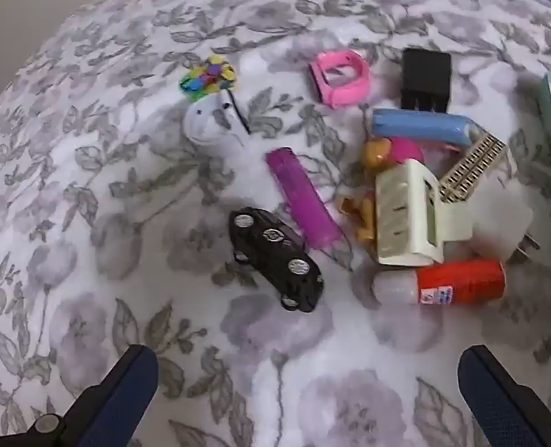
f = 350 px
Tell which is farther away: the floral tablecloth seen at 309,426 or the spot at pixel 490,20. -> The spot at pixel 490,20.
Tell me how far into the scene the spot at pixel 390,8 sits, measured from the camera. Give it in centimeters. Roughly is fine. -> About 33 cm.
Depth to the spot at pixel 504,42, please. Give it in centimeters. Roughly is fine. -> About 28 cm.
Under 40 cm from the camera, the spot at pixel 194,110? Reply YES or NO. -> YES.
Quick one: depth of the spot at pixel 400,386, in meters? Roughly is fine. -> About 0.17 m.
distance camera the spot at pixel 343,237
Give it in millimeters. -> About 221 mm.
